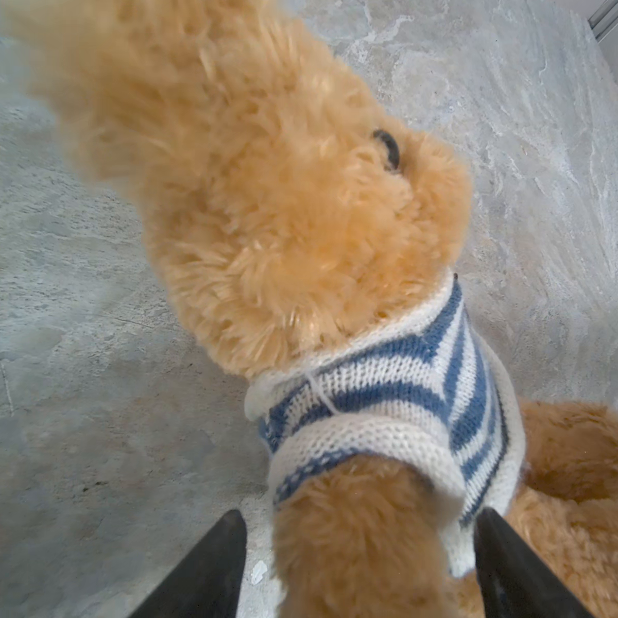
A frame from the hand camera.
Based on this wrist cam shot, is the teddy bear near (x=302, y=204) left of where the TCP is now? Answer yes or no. Yes
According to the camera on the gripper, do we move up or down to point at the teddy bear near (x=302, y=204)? up
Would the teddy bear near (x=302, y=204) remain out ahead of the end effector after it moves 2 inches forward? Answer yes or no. No
